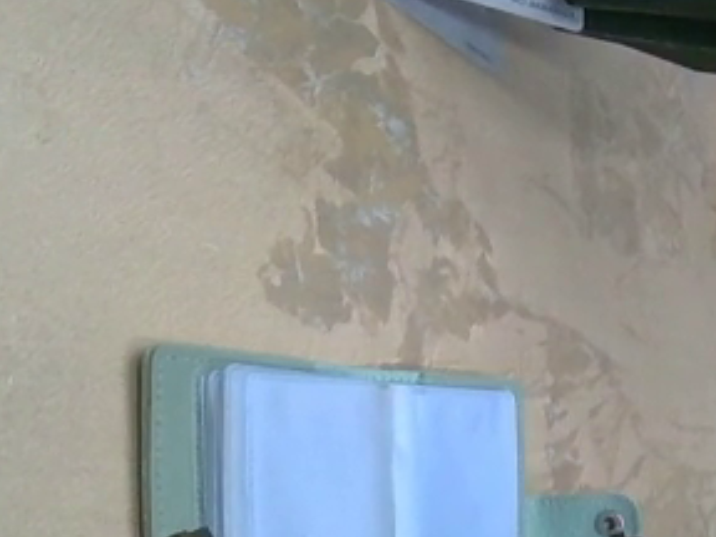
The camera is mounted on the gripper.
[request] The spot at pixel (321,3) — depth? Reply in plain English.
[reply] Looks like 31 centimetres.
[request] From this vantage point, how far off is the spot at pixel (329,426)? Reply in plain English.
[reply] 26 centimetres from the camera.
[request] How far back from the lens is the spot at pixel (43,78)? Reply in plain English.
[reply] The depth is 23 centimetres.
[request] Check which of the spot at pixel (133,399) and the spot at pixel (660,369) is farther from the camera. Reply in plain English.
[reply] The spot at pixel (660,369).
[request] Say how far the spot at pixel (90,73) is from the spot at pixel (329,426). Reply in plain English.
[reply] roughly 10 centimetres
[request] Distance, the spot at pixel (133,399) to the spot at pixel (660,369)? Reply in plain English.
[reply] About 33 centimetres, straight-line.
